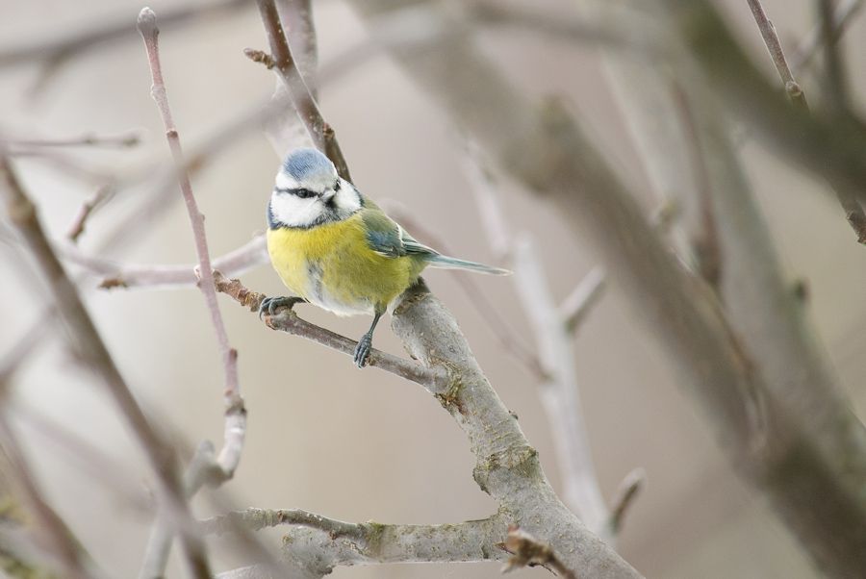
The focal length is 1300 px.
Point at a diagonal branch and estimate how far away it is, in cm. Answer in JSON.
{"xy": [333, 339], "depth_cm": 36.0}
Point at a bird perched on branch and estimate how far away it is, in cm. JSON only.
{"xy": [342, 246], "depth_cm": 47.6}
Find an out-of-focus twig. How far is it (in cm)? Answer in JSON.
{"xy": [547, 352], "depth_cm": 50.3}
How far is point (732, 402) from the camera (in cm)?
37.4
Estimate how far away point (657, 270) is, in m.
0.358
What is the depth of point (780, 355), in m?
0.412
